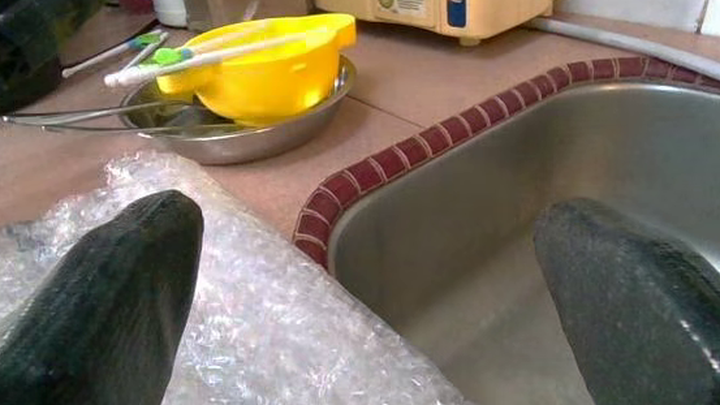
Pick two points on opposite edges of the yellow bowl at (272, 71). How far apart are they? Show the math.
Actual span ≈ 11.4 cm
Endpoints: (158, 84), (337, 64)
Span in pixels = sqrt((337 - 158)^2 + (84 - 64)^2) = 180 px
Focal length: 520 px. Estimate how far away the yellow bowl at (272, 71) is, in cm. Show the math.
Distance from the camera = focal length * actual span / span in pixels = 520 * 11.4 / 180 = 32.9 cm
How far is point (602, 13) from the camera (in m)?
0.482
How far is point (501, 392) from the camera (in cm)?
35.2
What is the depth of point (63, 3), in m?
0.269
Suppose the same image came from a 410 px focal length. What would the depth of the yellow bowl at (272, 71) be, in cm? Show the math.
Distance from the camera = focal length * actual span / span in pixels = 410 * 11.4 / 180 = 26.0 cm
